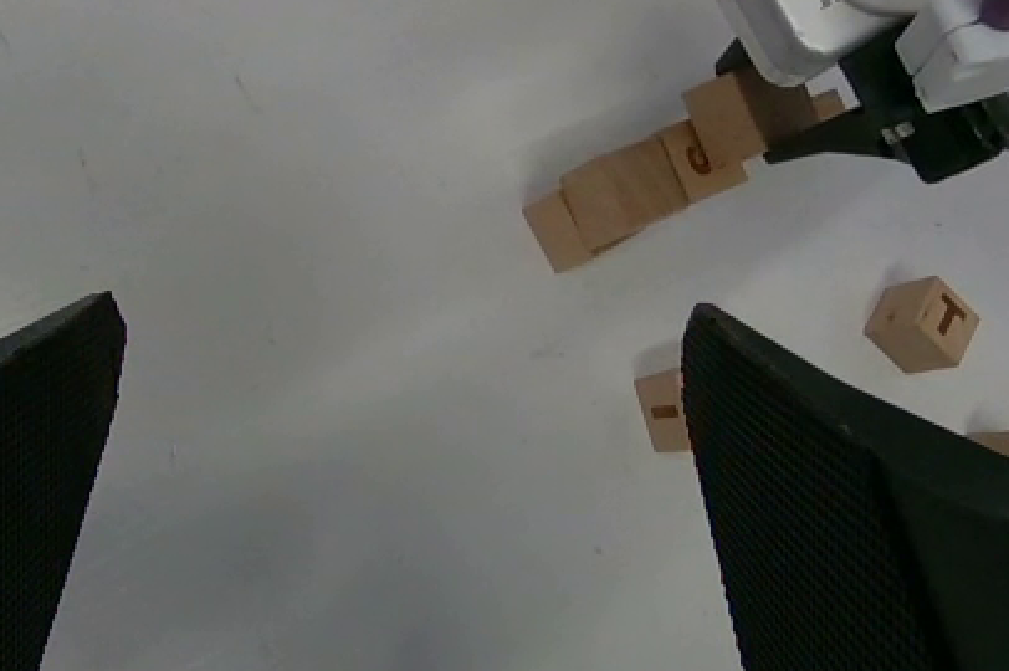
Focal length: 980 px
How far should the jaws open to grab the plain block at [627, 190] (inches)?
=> 1.1 inches
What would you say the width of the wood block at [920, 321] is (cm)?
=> 4.2 centimetres
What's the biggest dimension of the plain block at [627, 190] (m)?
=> 0.041 metres
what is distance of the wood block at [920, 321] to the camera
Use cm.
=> 42.1 centimetres
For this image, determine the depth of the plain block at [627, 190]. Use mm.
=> 346 millimetres
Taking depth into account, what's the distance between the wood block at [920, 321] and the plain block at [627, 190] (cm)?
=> 17.1 centimetres
